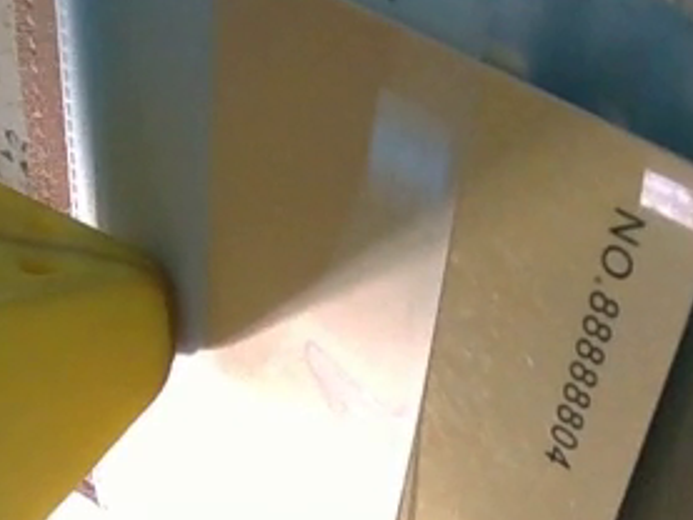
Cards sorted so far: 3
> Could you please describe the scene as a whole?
The photo is a close-up in strong, uneven light, with a yellow gripper finger entering from the left. A gold card bearing dark printed characters lies at the right, next to a smooth, pale brown surface. The lower part of the photo is washed out to white, while blue-grey areas are visible along the top.
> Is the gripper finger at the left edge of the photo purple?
No, the piece at the left edge is yellow.
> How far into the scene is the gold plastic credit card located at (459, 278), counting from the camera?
8.5 centimetres
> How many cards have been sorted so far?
So far, 3 cards have been sorted.
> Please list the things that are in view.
In view are a gold card with printed characters, a pale brown flat surface beside it, a yellow gripper finger, and parts of a blue-grey background.
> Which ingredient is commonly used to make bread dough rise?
Yeast.
